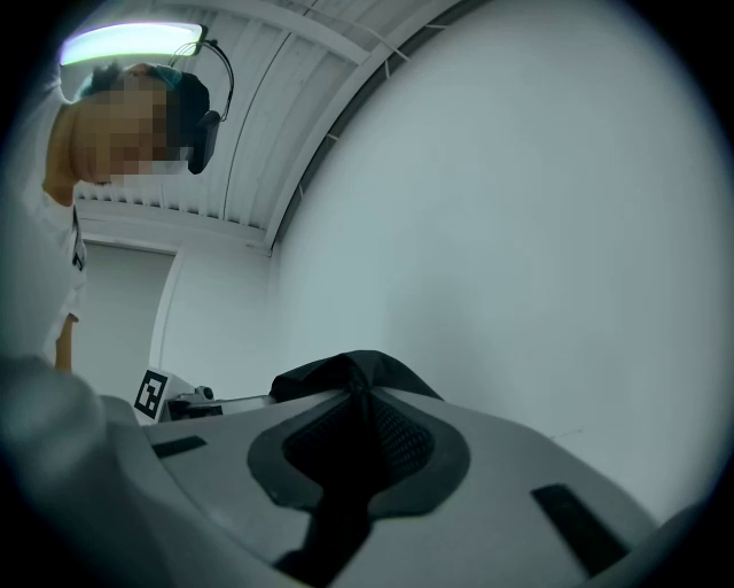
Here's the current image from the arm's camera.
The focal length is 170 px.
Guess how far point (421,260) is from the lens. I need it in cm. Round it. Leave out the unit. 38
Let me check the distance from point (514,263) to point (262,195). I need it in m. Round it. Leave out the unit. 1.90
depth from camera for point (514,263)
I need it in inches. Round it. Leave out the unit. 9
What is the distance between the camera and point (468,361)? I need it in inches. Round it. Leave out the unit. 10
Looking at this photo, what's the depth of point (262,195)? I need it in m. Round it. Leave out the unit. 1.36
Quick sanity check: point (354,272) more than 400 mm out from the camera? yes
